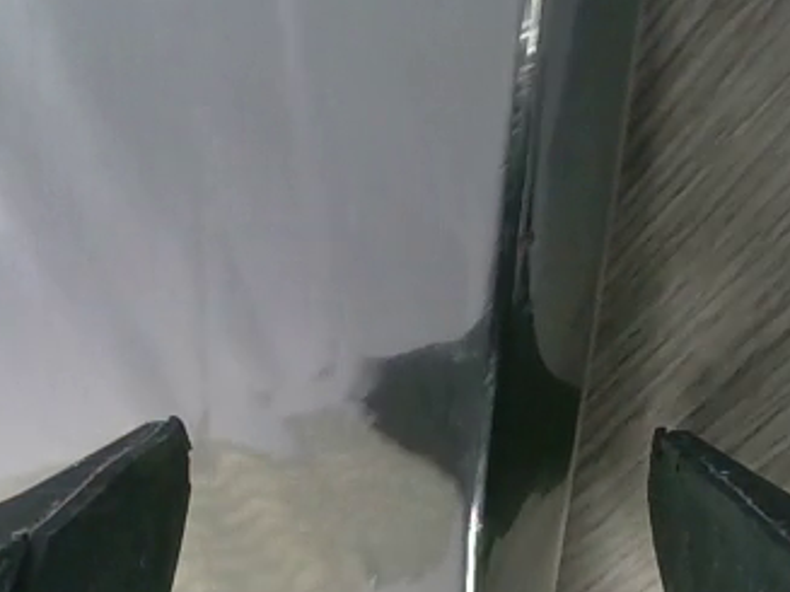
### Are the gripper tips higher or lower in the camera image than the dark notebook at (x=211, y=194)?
lower

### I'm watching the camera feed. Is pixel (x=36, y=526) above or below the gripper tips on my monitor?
below

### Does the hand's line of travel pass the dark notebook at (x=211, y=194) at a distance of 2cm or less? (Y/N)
N

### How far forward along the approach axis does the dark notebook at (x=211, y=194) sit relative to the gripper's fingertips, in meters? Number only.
0.059

